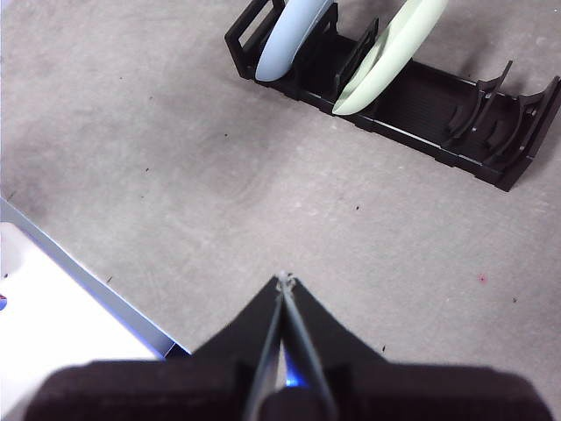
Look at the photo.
**Question:** Could you check if the point at (x=110, y=230) is closer to the camera than 11 inches? Answer yes or no.
**Answer:** no

**Question:** What's the range from the camera to the point at (x=99, y=203)? (in inches)
**Answer:** 21.9

**Question:** dist the point at (x=441, y=57) to the point at (x=365, y=385)? (in inches)
**Answer:** 23.0

